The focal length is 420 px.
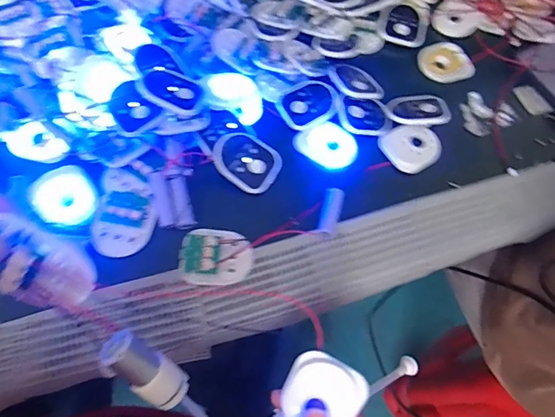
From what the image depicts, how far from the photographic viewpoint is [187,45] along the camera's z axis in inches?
17.59

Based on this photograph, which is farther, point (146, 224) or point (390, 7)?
point (390, 7)

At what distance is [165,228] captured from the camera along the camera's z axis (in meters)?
0.368

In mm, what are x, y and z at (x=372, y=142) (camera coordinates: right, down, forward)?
(96, -66, 427)

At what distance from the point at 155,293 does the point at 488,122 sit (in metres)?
0.385

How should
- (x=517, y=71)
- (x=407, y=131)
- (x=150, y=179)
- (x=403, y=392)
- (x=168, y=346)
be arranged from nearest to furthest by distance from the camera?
(x=168, y=346) < (x=150, y=179) < (x=407, y=131) < (x=517, y=71) < (x=403, y=392)

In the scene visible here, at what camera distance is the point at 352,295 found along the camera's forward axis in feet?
1.255

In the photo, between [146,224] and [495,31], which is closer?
[146,224]

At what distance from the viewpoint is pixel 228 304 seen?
347mm

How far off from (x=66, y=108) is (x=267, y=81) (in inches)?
7.77

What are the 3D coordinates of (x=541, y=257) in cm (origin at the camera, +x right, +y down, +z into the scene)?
(28.7, 5.3, 46.2)

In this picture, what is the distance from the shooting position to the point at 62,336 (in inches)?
12.80

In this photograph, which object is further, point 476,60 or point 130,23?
point 476,60

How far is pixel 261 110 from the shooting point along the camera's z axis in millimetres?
432

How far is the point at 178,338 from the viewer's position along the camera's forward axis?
335 mm

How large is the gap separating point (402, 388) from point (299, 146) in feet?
2.272

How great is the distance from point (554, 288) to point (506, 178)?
0.407 ft

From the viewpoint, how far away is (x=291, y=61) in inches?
17.47

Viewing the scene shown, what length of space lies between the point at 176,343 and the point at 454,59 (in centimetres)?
42.5

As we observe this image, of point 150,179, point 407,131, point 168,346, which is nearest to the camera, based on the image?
point 168,346

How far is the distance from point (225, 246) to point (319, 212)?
0.091 meters

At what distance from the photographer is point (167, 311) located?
1.117ft

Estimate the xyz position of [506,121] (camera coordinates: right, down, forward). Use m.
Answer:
(0.251, -0.095, 0.464)
